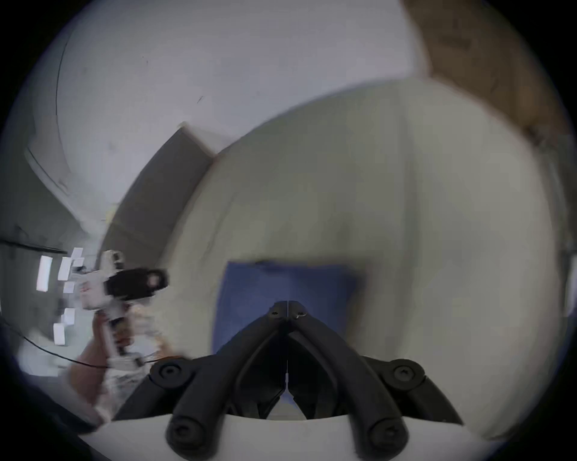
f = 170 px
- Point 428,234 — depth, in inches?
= 6.8
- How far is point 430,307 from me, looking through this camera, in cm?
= 13.3
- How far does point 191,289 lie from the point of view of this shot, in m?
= 0.428
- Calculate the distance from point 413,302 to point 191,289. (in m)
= 0.517
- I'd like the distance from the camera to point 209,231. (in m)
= 0.526
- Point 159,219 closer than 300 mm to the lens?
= no
